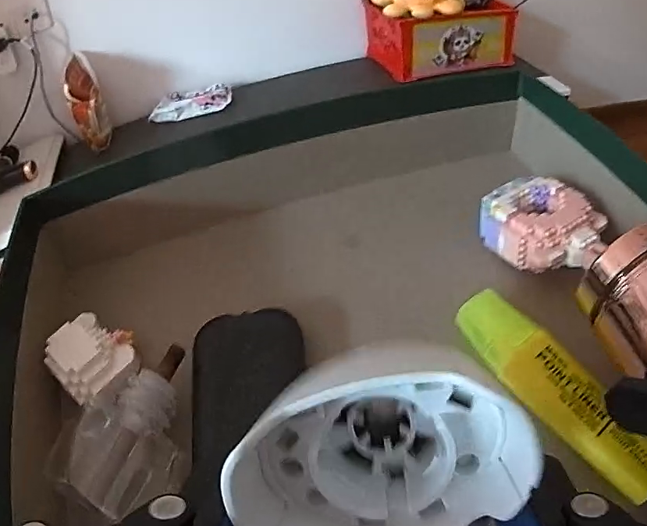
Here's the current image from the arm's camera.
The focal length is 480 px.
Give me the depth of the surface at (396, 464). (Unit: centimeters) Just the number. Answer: 8.7
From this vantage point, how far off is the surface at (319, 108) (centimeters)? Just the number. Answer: 23.1
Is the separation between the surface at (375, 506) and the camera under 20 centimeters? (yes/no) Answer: Yes
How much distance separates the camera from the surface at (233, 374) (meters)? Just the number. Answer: 0.176
